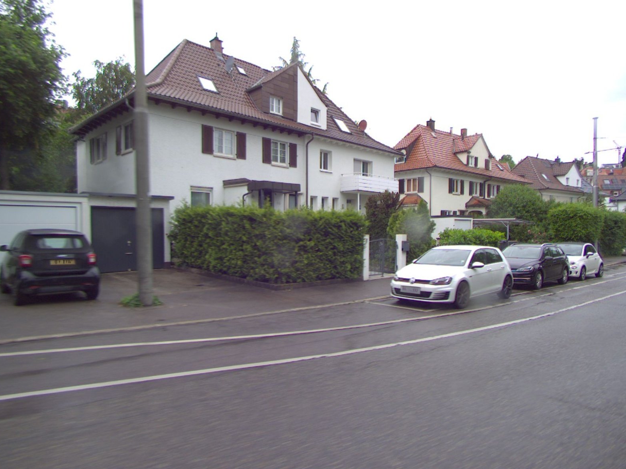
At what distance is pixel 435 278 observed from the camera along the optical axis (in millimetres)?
9324

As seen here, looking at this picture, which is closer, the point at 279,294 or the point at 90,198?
the point at 279,294

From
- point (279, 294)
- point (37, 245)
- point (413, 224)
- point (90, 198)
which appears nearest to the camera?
point (37, 245)

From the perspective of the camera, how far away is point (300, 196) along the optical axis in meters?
23.0

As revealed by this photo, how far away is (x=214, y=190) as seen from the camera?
18.8 metres

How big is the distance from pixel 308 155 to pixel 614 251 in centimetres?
2778

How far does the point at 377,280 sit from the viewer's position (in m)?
12.7

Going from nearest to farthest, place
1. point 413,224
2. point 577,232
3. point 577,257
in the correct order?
point 413,224, point 577,257, point 577,232

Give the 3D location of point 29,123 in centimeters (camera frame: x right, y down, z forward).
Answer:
(-1169, -439, 1572)

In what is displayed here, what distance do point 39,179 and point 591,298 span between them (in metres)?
21.1

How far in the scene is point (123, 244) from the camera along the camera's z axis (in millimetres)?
13706

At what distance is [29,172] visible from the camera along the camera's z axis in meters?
17.7

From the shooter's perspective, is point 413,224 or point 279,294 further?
point 413,224

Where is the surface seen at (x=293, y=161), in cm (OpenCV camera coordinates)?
(-112, -405, 2257)

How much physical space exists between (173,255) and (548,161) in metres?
59.3

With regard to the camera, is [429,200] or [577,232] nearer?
[577,232]

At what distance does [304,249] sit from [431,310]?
4.27m

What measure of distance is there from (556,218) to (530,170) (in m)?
27.9

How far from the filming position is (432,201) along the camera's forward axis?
34213 mm

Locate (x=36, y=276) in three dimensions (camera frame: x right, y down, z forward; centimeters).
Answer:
(-583, 86, 804)

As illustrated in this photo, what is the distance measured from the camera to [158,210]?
14.7 metres

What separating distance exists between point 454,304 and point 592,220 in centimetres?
2526

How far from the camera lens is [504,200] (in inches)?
1354
